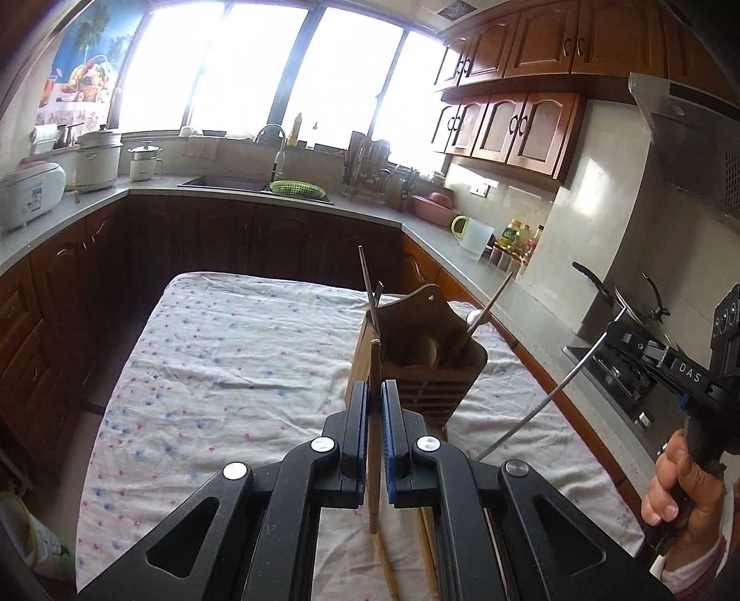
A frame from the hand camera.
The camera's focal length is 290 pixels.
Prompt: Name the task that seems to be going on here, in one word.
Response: Tidying

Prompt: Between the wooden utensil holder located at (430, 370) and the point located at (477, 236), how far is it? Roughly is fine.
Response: 1.0 m

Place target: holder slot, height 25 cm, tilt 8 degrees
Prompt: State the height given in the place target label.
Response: 25 cm

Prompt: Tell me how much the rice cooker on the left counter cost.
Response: Can't tell from the photo.

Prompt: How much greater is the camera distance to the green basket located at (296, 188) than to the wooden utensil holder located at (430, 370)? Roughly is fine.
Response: 1.0 m

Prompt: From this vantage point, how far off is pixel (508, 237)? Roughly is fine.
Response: 1.3 m

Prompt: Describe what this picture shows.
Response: A black gripper holds a thin wooden stick over a flowered cloth on a table in a kitchen, with a brown utensil holder in front of it and a hand holding another device at the right.

